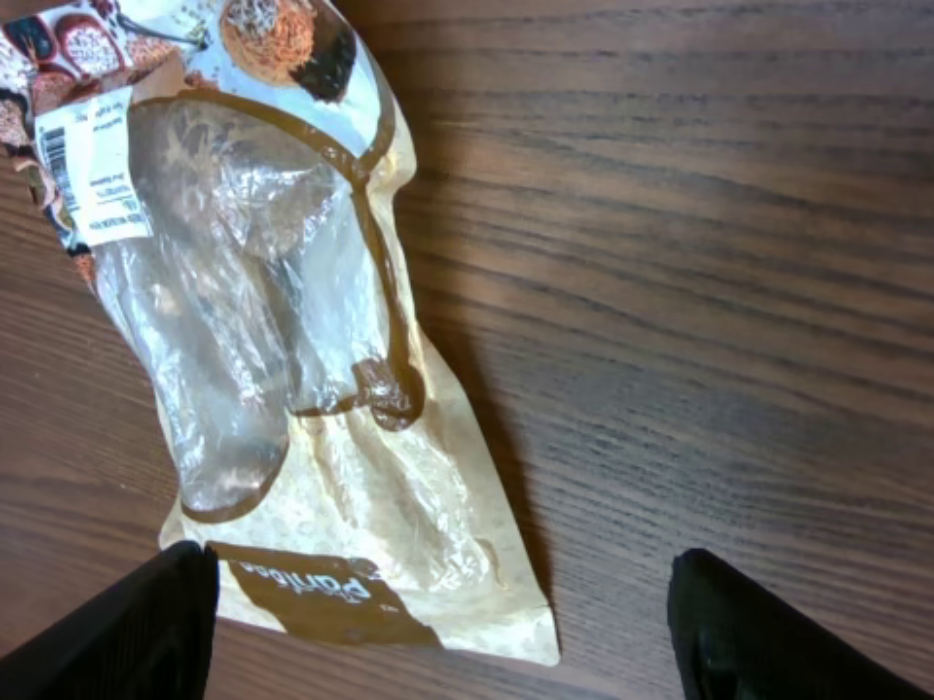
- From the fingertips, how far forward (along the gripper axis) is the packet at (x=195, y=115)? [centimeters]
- 8.7 cm
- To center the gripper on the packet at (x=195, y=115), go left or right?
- left
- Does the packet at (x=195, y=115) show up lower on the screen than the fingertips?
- no
